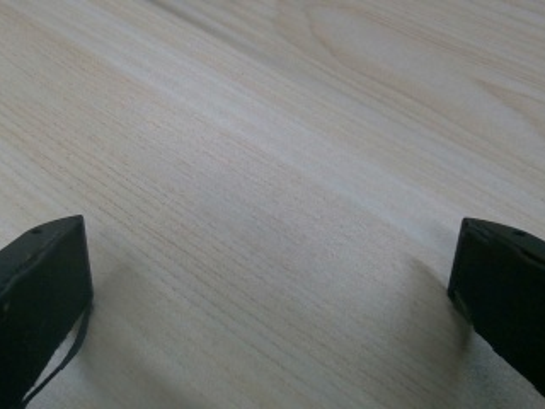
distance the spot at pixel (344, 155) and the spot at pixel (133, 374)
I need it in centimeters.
8.7 centimeters
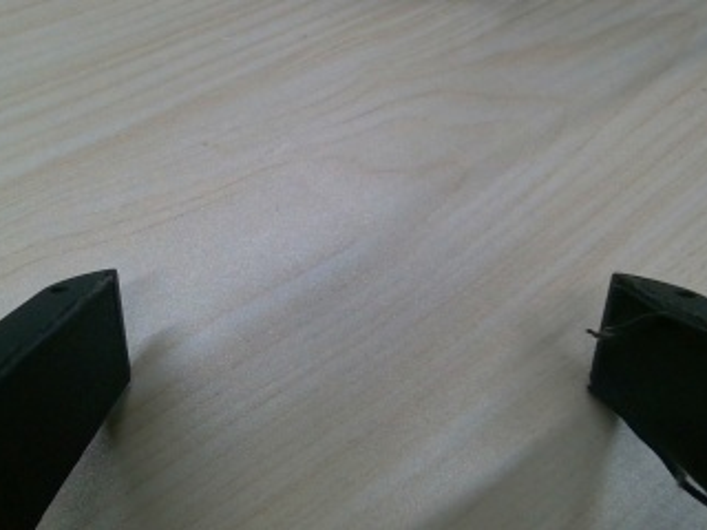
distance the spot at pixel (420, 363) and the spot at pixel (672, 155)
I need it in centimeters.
8.8 centimeters
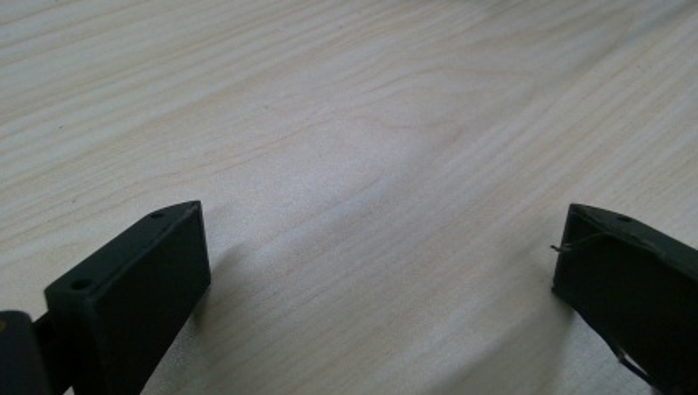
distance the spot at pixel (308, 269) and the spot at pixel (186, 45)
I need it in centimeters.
10.2 centimeters
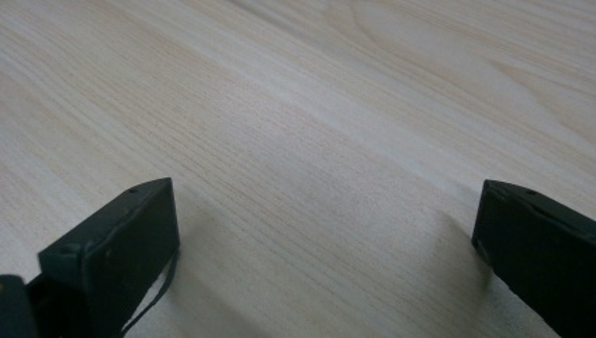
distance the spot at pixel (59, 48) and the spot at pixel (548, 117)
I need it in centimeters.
21.2 centimeters
